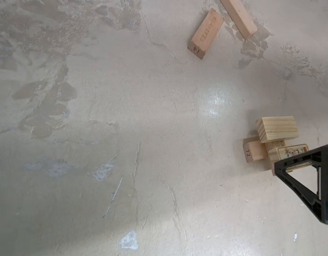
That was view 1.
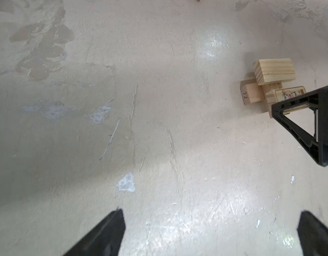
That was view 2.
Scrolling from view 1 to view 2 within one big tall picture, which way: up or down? Down.
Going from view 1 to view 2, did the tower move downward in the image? No.
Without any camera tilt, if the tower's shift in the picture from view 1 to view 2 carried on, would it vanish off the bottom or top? Top.
